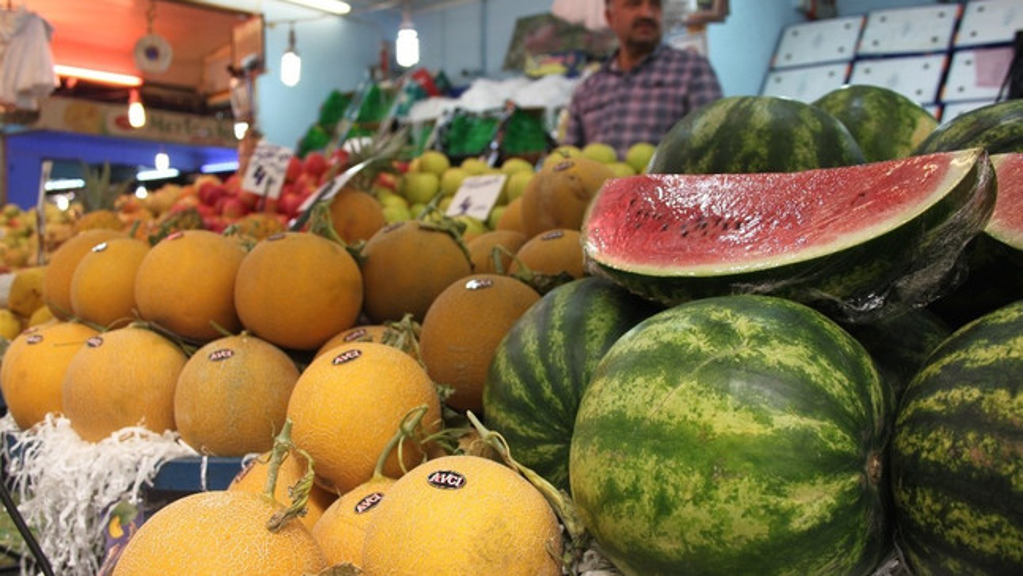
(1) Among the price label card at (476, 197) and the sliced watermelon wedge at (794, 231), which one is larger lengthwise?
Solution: the sliced watermelon wedge
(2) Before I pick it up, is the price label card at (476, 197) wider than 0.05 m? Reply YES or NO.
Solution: YES
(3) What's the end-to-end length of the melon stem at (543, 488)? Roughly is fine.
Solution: 0.17 m
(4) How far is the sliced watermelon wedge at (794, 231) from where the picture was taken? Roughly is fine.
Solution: 1.18 m
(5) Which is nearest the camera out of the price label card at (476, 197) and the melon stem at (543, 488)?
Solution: the melon stem
